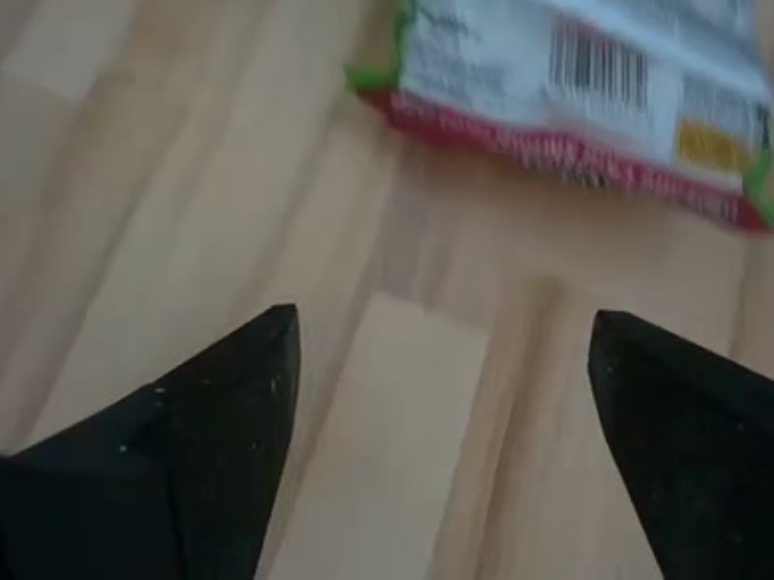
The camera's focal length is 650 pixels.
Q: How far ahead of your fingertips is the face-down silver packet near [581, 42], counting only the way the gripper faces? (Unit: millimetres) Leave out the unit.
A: 93
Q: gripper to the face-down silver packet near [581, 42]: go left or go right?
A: right
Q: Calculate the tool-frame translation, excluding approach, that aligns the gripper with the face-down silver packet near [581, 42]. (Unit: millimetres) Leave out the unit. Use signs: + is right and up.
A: 42, 42
